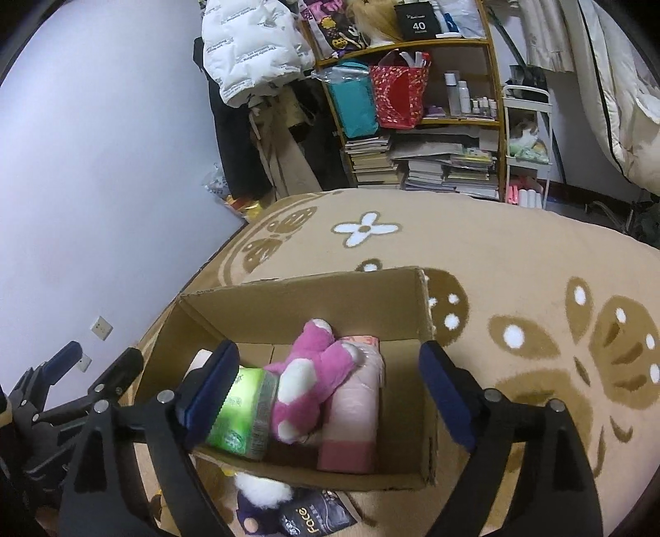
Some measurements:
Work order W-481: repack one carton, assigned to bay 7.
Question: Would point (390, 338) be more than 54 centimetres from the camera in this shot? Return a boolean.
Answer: False

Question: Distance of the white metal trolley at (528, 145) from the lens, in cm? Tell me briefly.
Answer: Estimated at 63.3 centimetres.

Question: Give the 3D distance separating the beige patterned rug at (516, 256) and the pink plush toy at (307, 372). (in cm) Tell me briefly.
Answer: Estimated: 29.9 centimetres.

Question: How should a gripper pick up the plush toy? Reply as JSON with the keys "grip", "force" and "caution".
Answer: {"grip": "close the fingers around the middle of its body", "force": "gentle, since it is soft and squashes easily", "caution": "lift straight up so it does not drag the items beside it"}

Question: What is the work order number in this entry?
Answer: W-481

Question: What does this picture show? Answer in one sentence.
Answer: It shows a robot's black grippers around an open cardboard box of assorted items on a flower-patterned surface, in a room with cluttered shelves and hanging clothes.

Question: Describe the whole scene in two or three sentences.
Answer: An open container holding a few items, including a soft toy, sits on a beige surface with a brown floral pattern, with black robotic grippers on either side. Behind it are shelves filled with papers, bottles and bags, next to a white rolling rack. Jackets and other clothes hang nearby against a pale wall.

